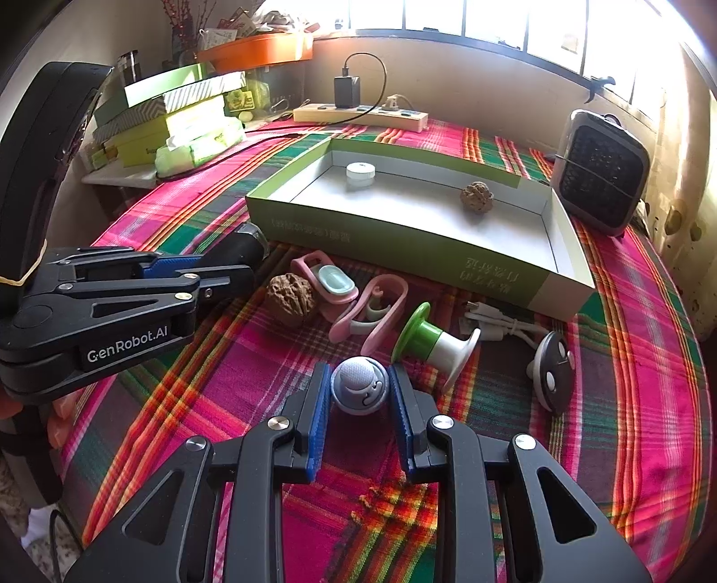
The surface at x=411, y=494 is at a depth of 94 mm.
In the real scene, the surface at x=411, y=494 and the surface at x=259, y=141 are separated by 469 mm, point to point.
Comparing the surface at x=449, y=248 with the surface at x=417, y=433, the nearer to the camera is the surface at x=417, y=433.
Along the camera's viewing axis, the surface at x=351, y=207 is 223 mm out.
